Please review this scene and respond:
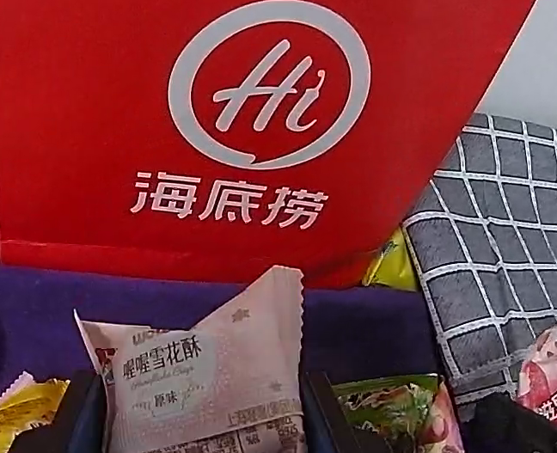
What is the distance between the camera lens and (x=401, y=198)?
0.939 ft

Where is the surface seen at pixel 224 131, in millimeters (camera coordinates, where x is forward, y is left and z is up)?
(221, 22, 40)

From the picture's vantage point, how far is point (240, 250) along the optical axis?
282mm

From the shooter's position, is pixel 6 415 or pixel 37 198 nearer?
pixel 6 415

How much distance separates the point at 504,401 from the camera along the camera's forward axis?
0.19 metres

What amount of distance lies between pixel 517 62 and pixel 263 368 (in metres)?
0.41

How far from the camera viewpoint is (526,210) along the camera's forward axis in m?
0.41

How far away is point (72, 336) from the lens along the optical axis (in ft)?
0.84

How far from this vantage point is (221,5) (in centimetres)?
17.6

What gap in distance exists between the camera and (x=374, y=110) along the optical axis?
231 millimetres

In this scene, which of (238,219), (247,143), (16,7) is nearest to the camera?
(16,7)

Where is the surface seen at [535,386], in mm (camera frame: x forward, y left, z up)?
(200, -112, -66)

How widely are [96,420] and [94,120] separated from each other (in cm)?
13.8

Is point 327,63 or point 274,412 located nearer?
point 274,412

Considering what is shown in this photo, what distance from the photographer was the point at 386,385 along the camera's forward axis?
0.28 metres

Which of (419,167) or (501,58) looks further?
(419,167)

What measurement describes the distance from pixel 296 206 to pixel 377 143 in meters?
0.05

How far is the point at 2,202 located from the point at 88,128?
6.0 centimetres

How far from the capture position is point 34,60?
171mm

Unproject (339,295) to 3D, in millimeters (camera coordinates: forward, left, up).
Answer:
(313, -37, -41)

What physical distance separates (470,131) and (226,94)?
10.53 inches

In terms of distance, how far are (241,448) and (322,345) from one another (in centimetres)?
21.8

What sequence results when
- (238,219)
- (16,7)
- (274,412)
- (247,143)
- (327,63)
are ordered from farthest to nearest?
(238,219), (247,143), (327,63), (16,7), (274,412)
